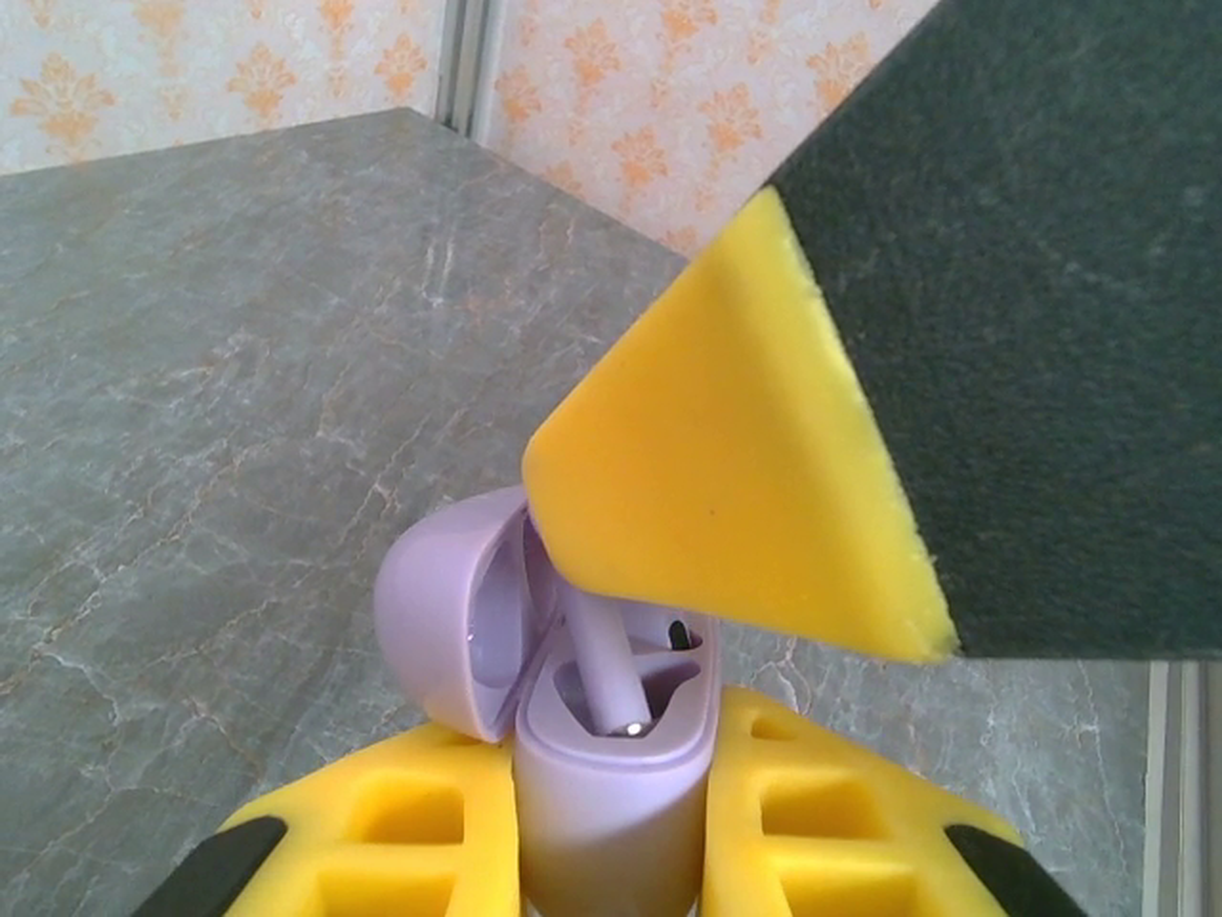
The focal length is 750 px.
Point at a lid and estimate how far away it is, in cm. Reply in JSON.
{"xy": [464, 591], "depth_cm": 6.9}
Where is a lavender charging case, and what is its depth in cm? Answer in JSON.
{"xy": [579, 841], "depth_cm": 6.9}
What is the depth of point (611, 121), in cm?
66.7
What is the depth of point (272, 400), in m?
0.377
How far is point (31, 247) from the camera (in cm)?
41.7
